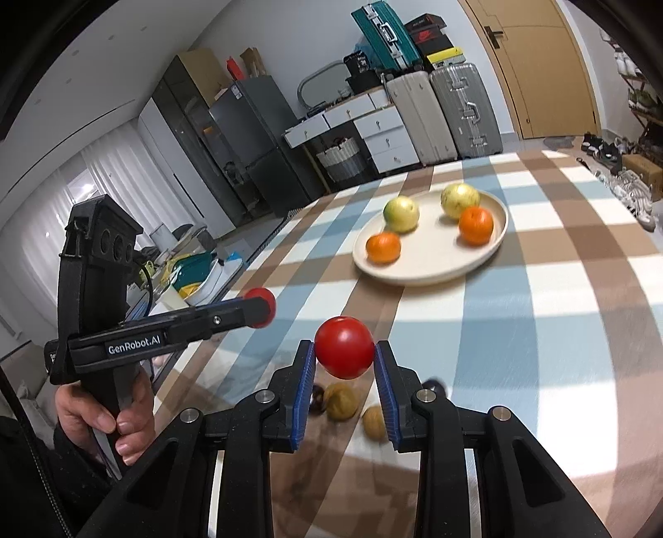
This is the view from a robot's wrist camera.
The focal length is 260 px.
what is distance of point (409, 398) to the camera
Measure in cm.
7.6 cm

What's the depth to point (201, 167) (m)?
2.224 m

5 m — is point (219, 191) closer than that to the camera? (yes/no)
yes

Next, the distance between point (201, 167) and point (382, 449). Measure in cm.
295.2 cm

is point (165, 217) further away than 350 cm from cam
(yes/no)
no

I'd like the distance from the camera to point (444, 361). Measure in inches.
6.3 in

